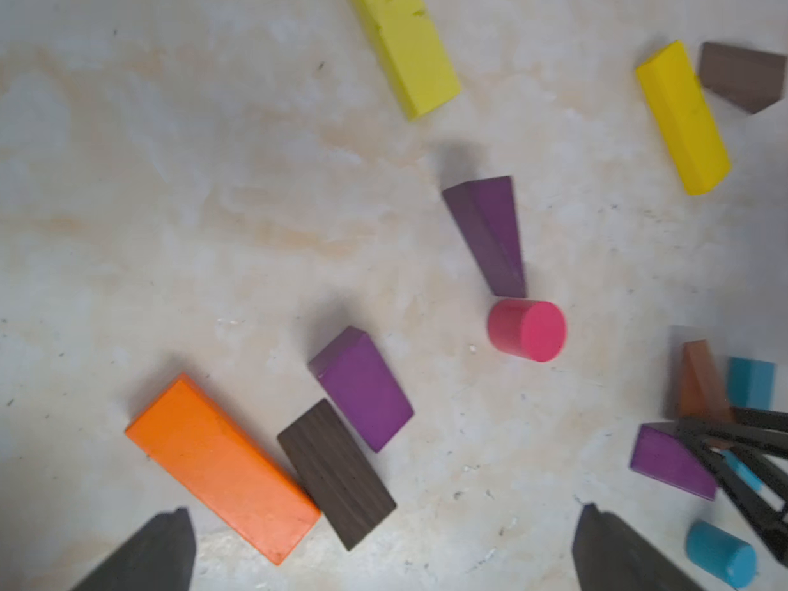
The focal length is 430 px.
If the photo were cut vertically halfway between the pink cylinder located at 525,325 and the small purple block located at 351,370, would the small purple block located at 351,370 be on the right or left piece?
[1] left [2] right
1
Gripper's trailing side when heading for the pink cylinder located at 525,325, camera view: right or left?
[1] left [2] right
1
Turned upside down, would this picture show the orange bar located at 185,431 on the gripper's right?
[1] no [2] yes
2
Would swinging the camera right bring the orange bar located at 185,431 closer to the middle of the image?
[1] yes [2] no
2
